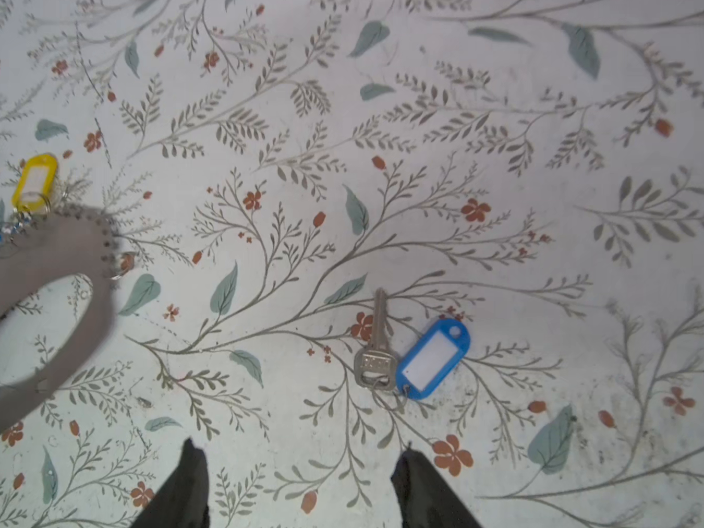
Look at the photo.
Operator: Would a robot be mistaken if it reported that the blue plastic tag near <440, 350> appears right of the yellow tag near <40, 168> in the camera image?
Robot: No
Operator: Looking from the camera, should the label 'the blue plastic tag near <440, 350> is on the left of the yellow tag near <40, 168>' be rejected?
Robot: Yes
